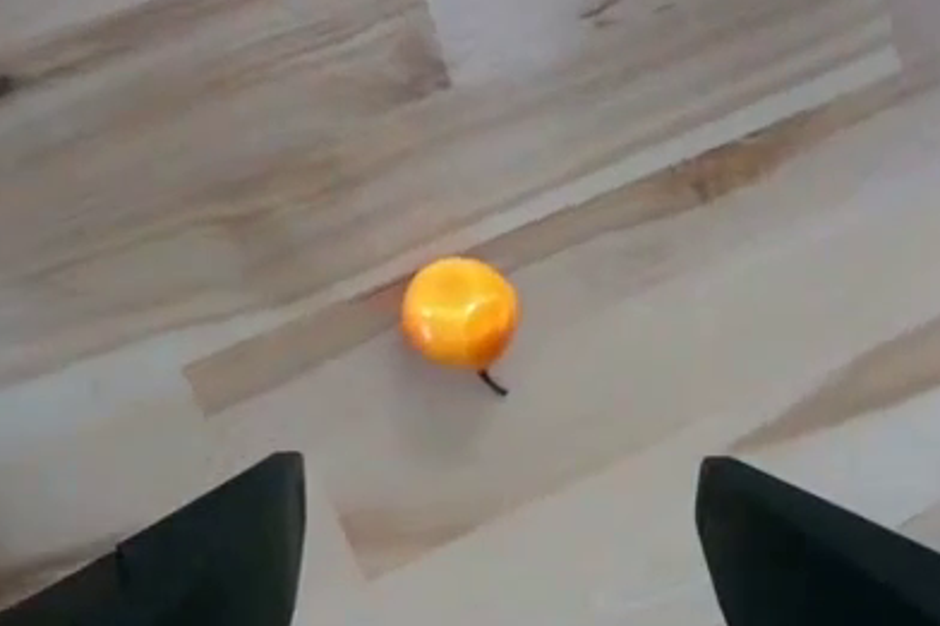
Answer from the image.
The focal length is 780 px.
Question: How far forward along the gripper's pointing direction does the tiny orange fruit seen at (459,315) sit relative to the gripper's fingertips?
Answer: 10.1 cm

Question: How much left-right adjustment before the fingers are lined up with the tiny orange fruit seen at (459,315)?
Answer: left 0.2 cm

